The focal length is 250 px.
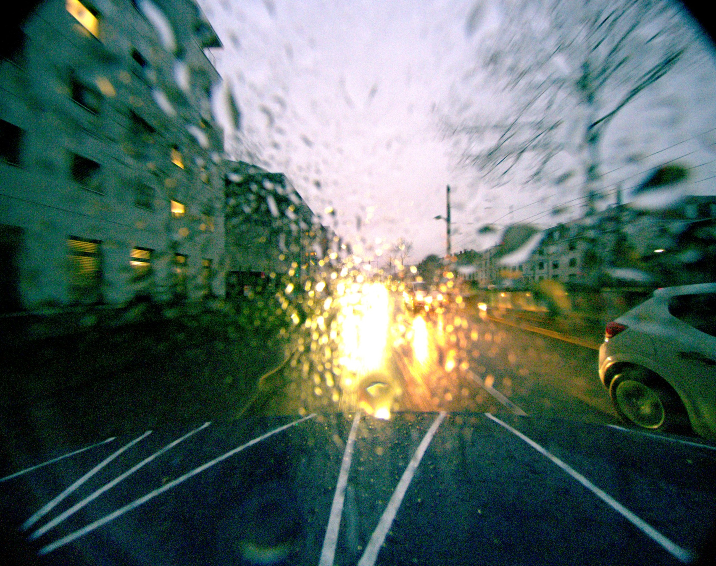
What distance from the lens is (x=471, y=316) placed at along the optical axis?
37.5ft

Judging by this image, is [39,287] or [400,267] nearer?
[39,287]

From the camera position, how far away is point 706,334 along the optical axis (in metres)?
2.03

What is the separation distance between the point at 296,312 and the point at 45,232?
9.74 metres

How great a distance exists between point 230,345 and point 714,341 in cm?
780

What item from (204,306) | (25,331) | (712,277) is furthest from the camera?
(204,306)

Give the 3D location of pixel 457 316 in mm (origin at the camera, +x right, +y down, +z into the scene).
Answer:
(4472, 1388, 11443)

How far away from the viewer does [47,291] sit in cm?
951

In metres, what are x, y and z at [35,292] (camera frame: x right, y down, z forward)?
(-11.77, 0.24, 9.13)

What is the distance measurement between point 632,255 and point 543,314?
144ft

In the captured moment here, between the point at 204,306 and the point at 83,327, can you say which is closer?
the point at 83,327

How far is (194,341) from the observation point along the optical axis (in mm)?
6533

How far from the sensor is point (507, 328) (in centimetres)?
866

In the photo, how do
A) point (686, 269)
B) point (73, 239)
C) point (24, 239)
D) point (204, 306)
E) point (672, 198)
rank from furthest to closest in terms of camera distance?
1. point (672, 198)
2. point (204, 306)
3. point (73, 239)
4. point (24, 239)
5. point (686, 269)

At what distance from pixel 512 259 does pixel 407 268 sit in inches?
1584

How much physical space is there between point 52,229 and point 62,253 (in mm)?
917

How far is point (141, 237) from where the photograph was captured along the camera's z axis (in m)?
13.4

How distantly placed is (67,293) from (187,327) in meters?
7.13

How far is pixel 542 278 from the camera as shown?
183 feet

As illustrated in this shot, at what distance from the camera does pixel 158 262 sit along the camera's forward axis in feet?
47.6

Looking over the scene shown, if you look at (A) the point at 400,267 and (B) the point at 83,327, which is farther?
(A) the point at 400,267

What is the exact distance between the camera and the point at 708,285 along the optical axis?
426 centimetres

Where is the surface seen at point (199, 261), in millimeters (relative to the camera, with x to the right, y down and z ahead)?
(-11454, -1755, 17957)
